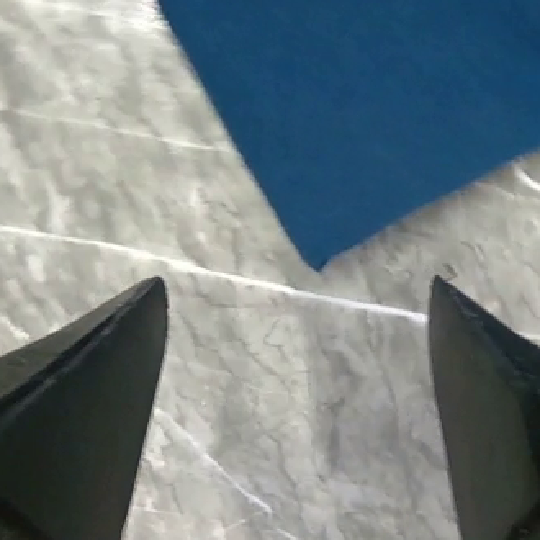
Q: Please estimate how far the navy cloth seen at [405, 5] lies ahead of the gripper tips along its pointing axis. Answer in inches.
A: About 3.3 inches, forward only.
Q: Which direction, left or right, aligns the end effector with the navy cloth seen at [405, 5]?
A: The navy cloth seen at [405, 5]? right.
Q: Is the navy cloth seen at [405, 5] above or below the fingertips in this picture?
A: In the picture, the navy cloth seen at [405, 5] is above the fingertips.
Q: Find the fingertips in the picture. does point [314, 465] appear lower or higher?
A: Point [314, 465] is lower in the picture.
